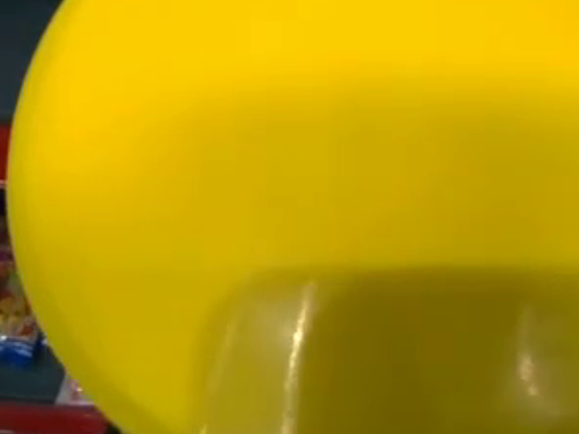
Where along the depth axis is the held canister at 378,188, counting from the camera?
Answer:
6.7 centimeters.
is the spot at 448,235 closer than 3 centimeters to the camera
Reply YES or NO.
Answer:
NO.
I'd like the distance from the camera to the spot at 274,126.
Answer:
6.9 centimeters.
